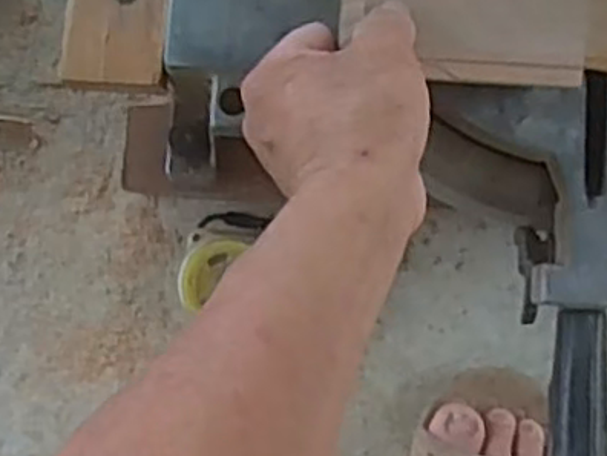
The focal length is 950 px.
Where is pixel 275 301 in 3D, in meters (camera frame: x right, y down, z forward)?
(-0.011, 0.026, 0.343)

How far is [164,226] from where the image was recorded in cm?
60.9

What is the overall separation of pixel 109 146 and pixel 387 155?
0.267 meters

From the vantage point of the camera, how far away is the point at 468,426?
56.5cm

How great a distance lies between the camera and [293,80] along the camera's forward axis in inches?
16.65

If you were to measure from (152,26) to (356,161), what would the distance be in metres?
0.182

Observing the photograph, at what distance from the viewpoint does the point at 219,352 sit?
12.78 inches

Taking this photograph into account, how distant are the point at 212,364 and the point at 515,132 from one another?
0.251m

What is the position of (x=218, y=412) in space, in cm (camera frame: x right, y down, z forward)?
(-2.8, 6.0, 30.9)

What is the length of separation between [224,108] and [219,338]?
206mm

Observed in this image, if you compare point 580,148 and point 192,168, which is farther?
point 192,168

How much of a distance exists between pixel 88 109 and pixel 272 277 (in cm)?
30.6

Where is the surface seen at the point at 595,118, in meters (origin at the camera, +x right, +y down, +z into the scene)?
(0.148, -0.056, 0.503)

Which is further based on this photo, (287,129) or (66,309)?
(66,309)

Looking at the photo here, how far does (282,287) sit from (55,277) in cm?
29.6

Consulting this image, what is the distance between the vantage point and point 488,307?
1.992 feet

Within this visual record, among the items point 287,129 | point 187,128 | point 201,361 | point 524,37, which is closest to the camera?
point 201,361

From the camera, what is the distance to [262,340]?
33.2 cm

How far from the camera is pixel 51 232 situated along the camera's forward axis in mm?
605

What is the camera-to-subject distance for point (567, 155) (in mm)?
504

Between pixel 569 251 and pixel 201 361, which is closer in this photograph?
pixel 201 361

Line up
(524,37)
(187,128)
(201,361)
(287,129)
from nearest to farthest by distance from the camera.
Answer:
(201,361) < (287,129) < (524,37) < (187,128)

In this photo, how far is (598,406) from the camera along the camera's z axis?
0.500 metres
